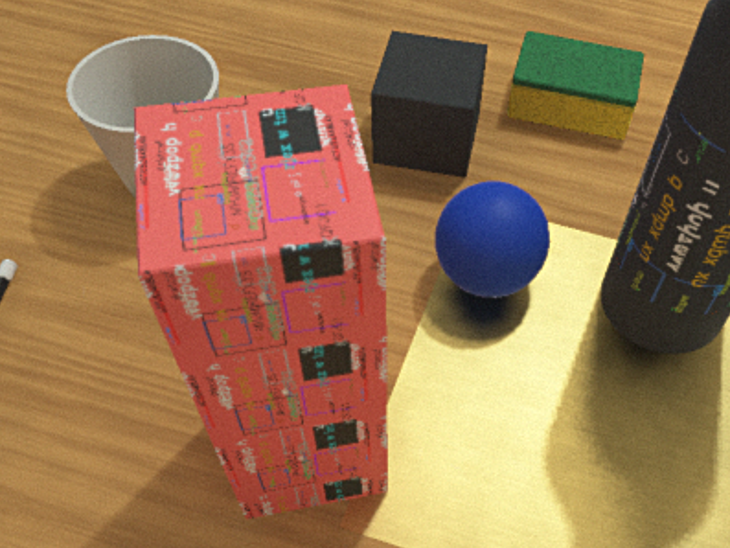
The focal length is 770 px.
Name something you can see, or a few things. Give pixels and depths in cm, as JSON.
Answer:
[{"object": "ball", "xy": [491, 239], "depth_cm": 41.4}, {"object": "box", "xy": [271, 287], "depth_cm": 24.1}]

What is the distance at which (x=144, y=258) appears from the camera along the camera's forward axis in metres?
0.230

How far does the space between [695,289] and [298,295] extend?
23.7 centimetres

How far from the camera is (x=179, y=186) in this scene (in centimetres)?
24.7

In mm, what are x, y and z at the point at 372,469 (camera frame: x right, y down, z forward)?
(3, 93, 363)

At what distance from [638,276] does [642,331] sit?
4.0cm

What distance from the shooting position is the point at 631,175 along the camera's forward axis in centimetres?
52.3

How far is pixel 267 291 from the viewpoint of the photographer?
0.243 metres

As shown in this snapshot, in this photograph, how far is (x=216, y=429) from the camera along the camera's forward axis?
30.5cm

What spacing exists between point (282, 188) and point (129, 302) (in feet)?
0.828

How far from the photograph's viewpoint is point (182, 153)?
256mm

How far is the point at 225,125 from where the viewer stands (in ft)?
0.865

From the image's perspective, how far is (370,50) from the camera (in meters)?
0.609

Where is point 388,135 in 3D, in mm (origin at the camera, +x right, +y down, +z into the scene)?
(16, -89, 511)
